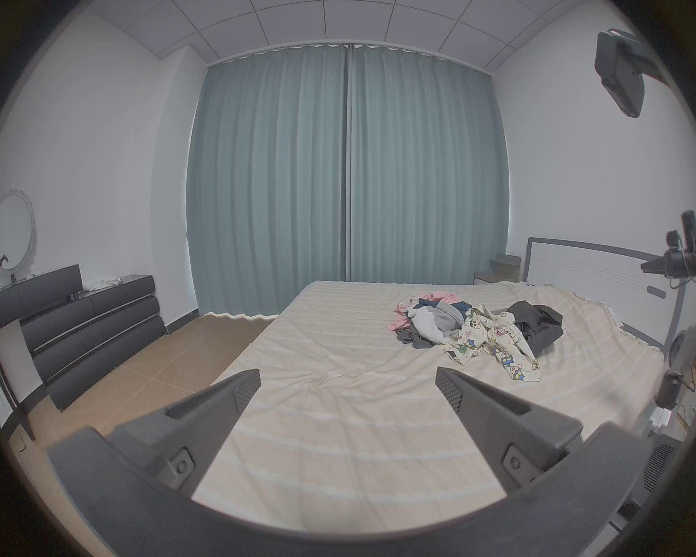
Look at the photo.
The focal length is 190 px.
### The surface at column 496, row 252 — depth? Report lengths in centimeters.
I'd estimate 168.1 centimeters.

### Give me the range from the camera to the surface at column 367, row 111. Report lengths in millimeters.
The depth is 1330 millimeters.

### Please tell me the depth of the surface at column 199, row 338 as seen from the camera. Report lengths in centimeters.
The surface at column 199, row 338 sits about 130.3 centimeters away.

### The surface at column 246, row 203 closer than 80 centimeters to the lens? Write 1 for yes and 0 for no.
0

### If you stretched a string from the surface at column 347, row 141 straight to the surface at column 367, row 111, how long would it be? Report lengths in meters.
The distance is about 0.380 meters.

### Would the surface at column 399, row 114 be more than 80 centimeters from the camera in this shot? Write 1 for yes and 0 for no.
1

